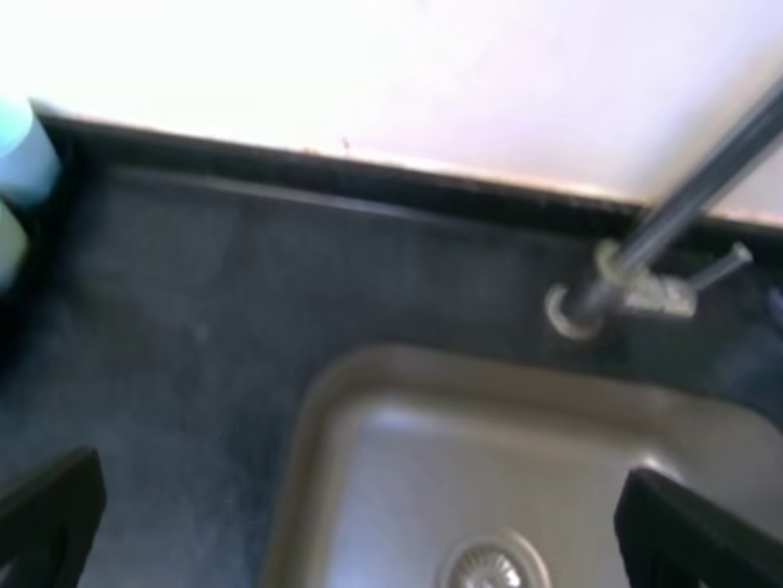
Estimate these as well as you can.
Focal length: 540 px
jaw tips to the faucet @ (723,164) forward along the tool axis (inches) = 8.3
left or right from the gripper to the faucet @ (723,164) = right
